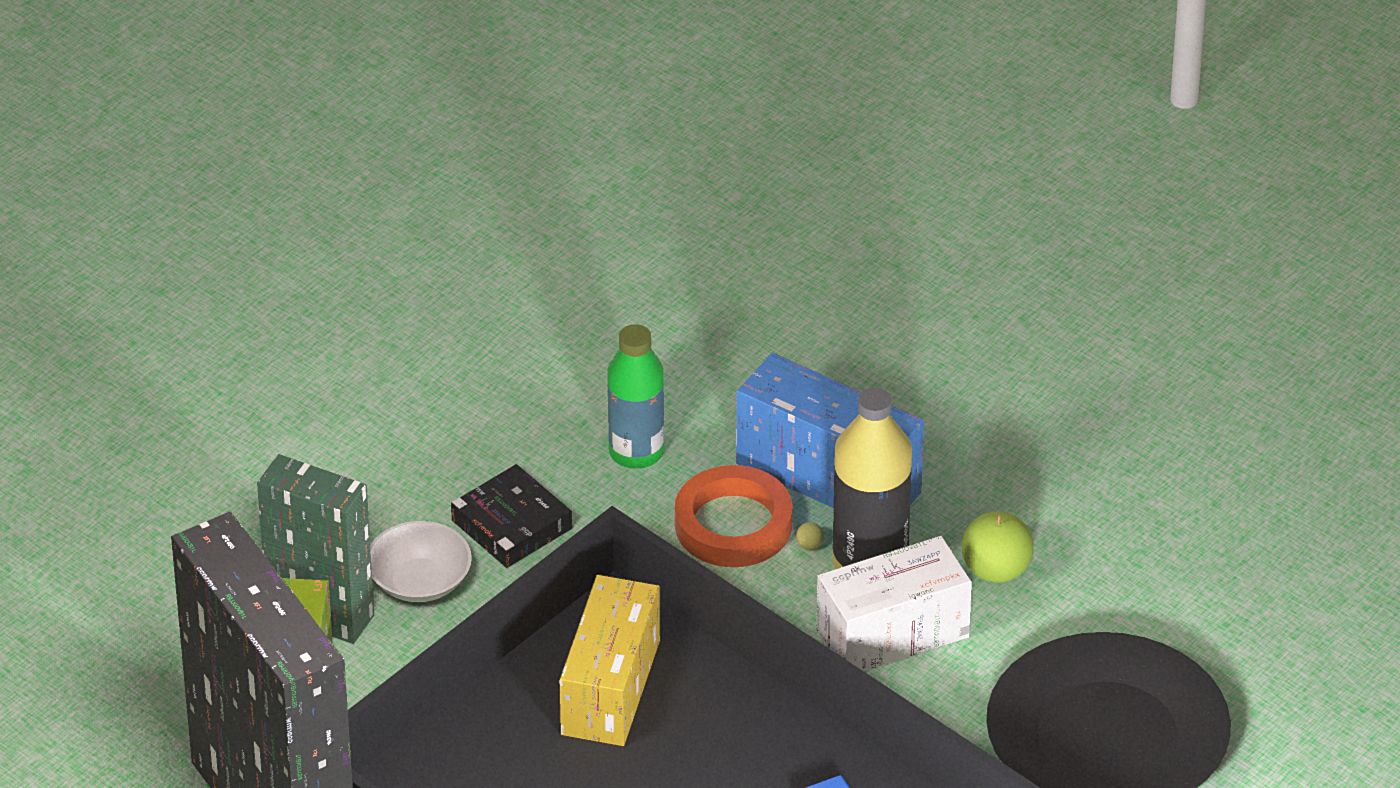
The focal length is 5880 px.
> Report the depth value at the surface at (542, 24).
5.97 m
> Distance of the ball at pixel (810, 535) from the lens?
5.43 m
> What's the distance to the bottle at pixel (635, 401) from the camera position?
5.46 m
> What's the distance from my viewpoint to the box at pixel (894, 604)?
5.29 m
